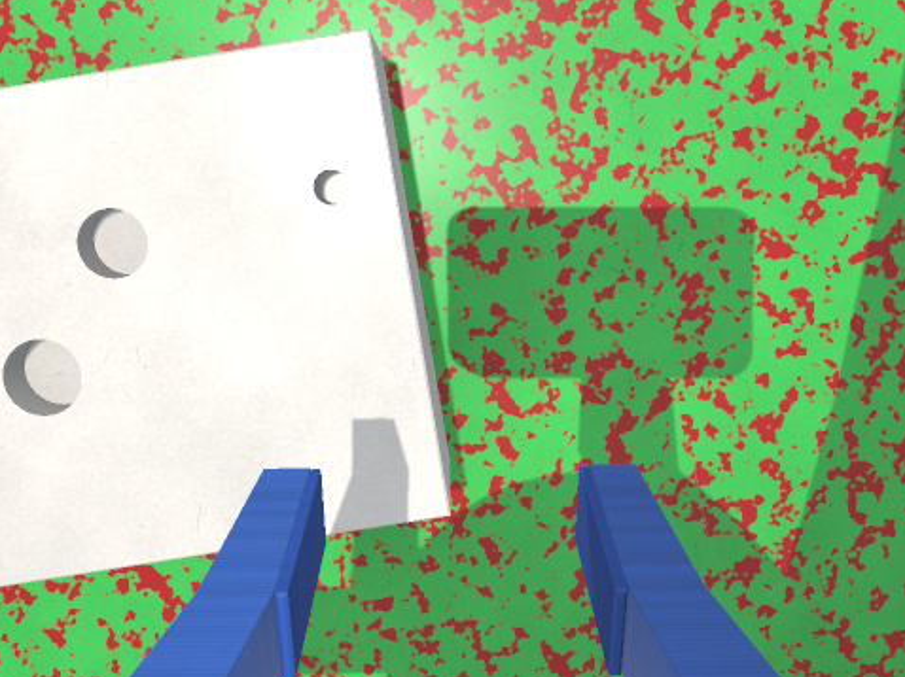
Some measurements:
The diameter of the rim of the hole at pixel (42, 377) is 1.6 cm.
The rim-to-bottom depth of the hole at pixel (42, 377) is 0.8 cm.
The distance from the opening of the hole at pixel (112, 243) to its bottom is 0.8 cm.
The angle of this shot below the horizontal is 78 degrees.
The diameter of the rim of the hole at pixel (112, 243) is 1.4 cm.
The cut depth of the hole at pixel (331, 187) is 0.9 cm.
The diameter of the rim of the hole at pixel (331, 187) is 0.7 cm.
